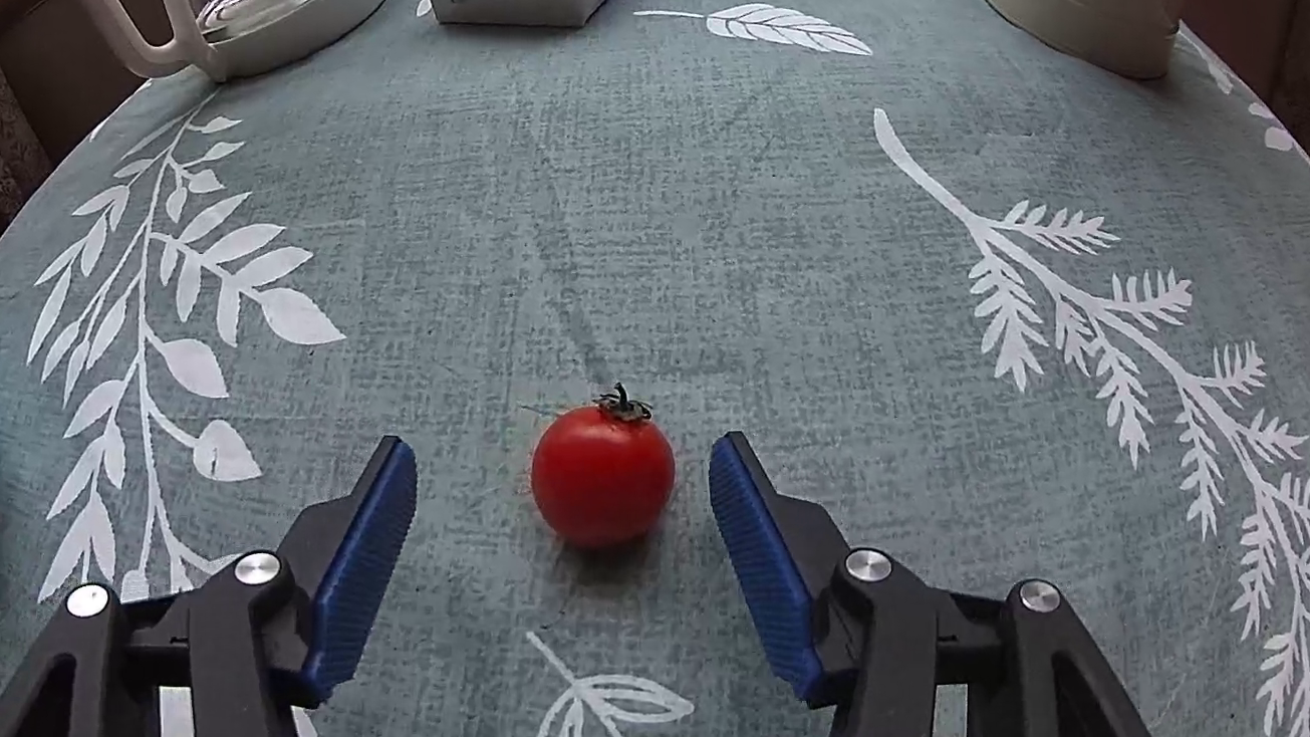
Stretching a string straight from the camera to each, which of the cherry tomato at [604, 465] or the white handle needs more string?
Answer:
The white handle.
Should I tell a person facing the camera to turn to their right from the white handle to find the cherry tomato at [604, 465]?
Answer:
No.
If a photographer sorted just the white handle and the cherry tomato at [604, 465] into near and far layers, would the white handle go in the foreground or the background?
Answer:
The background.
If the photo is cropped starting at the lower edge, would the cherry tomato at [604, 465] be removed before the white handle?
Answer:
Yes.
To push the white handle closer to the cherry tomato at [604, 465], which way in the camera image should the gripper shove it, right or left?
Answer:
Right.
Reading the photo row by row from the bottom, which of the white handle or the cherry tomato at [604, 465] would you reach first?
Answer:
The cherry tomato.
